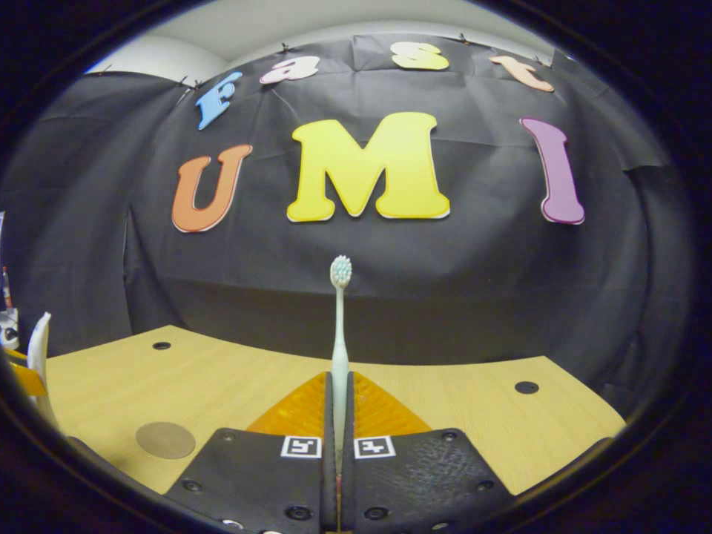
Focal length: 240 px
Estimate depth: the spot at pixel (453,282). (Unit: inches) 17.4
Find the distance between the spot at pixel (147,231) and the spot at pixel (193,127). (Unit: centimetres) 50.8
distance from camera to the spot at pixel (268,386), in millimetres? 358
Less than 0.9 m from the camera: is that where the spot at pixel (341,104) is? yes
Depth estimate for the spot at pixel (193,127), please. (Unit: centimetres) 61.4
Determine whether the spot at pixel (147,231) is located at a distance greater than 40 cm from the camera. yes
